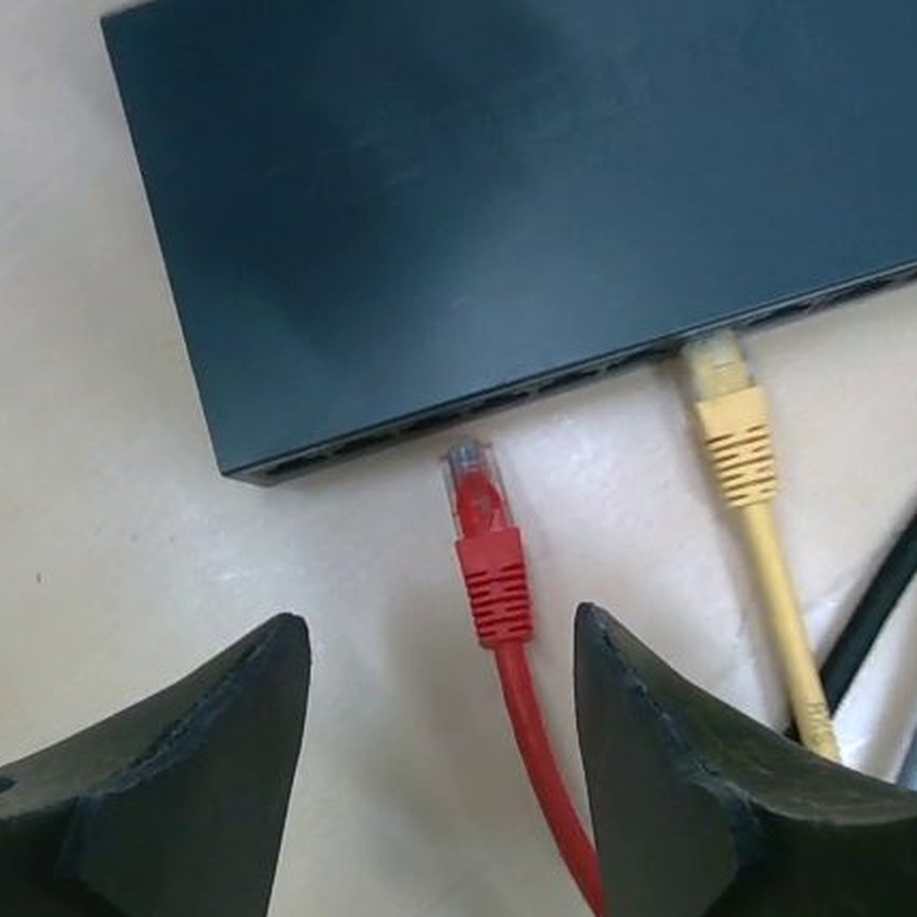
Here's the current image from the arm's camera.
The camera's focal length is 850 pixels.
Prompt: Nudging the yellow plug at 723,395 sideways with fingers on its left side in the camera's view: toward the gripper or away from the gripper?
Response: away from the gripper

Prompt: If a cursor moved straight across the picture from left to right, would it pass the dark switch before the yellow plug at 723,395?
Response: yes

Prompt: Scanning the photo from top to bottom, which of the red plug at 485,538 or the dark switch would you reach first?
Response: the dark switch

